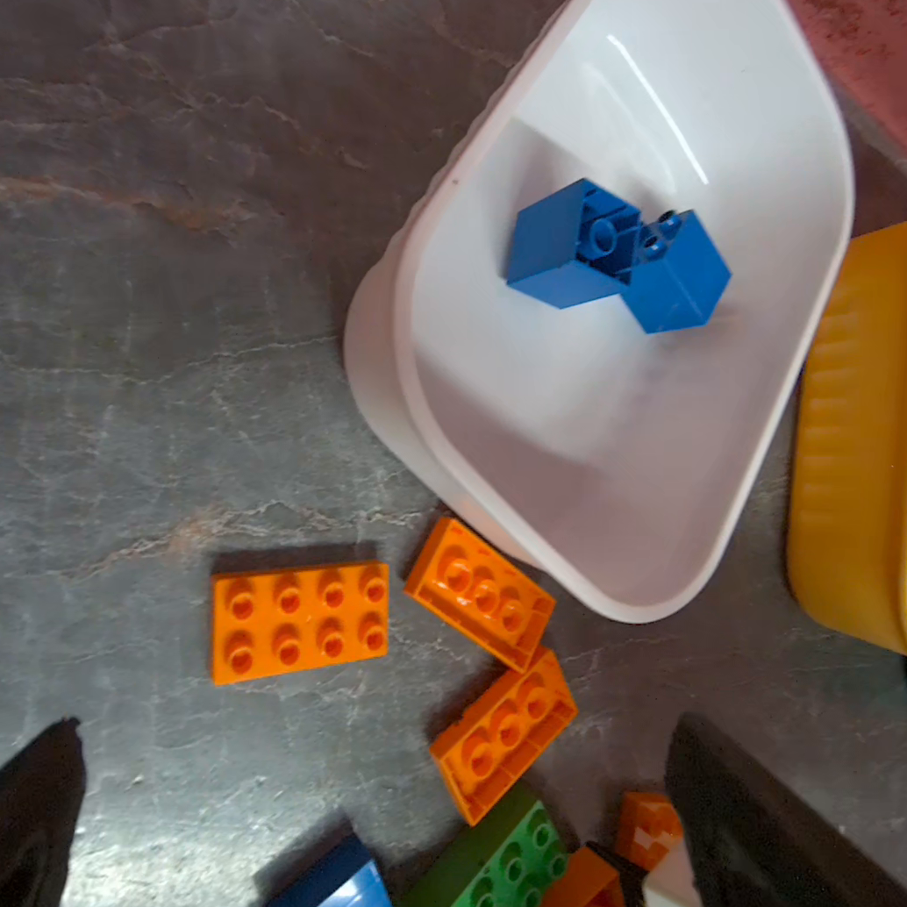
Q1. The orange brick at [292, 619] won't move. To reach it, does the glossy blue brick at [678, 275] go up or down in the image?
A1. Down.

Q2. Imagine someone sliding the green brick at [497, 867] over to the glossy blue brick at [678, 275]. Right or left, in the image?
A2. Right.

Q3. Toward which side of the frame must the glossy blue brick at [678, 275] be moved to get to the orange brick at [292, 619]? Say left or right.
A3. Left.

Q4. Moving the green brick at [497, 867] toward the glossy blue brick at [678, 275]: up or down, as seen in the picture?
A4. Up.

